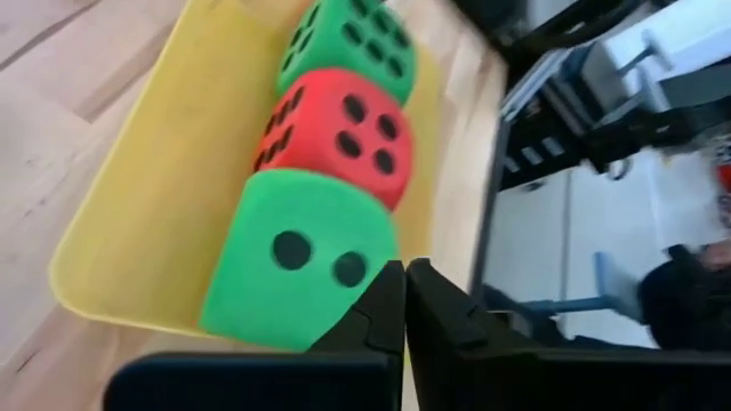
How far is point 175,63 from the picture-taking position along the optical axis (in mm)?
245

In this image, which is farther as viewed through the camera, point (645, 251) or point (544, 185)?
point (645, 251)

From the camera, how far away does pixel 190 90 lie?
246mm

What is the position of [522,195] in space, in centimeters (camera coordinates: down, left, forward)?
(-8.0, -92.5, 222.2)

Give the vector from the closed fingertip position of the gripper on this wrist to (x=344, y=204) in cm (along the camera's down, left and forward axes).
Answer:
(-2.1, 2.3, 8.0)

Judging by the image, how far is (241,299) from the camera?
6.53 inches

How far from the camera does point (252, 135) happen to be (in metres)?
0.27

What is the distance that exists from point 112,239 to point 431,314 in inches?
7.69

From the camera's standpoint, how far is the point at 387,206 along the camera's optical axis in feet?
0.71

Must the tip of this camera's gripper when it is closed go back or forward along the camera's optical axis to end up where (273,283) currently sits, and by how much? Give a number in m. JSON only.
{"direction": "forward", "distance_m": 0.060}

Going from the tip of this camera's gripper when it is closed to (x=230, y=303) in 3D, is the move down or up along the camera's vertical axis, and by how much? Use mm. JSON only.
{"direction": "down", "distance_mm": 23}

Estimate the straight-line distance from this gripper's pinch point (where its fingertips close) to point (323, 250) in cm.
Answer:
7.7

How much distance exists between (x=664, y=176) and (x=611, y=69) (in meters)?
3.07

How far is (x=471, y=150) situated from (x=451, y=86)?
0.08 meters

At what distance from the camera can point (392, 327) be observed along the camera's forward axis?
6.6 cm

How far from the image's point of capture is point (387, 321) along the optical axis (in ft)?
0.22

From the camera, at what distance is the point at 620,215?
3125 mm

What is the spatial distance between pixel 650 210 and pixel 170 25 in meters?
4.52

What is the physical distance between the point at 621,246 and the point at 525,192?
135.7 centimetres

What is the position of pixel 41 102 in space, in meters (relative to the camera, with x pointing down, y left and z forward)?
(-0.057, 0.174, 0.194)

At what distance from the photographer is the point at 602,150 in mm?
636

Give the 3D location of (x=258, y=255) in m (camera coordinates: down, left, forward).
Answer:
(0.021, 0.051, 0.170)

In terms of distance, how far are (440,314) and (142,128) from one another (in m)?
0.22

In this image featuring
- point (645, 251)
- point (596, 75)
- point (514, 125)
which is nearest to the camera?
point (514, 125)

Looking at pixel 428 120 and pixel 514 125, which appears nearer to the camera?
pixel 428 120

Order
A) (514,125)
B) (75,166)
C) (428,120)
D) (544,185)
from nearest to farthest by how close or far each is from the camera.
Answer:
(75,166) < (428,120) < (514,125) < (544,185)

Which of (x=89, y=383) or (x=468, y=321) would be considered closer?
(x=468, y=321)
